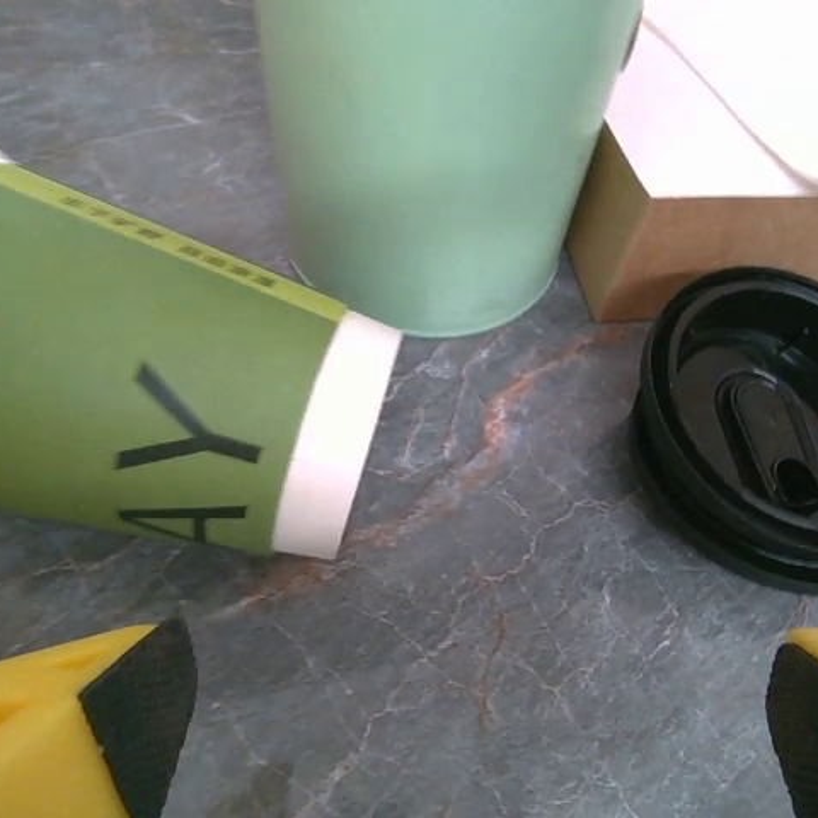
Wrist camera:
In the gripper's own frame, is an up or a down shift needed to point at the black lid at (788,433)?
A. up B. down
B

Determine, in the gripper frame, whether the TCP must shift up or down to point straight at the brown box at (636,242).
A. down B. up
B

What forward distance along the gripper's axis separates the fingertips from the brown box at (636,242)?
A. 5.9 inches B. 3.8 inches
A

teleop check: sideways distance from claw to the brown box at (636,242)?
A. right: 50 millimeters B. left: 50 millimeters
A

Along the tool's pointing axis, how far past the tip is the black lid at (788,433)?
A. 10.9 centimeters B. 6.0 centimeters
A

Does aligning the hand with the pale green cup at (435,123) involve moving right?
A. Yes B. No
B

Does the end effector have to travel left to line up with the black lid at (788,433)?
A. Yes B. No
B

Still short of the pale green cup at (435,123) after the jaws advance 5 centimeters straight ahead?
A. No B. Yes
B

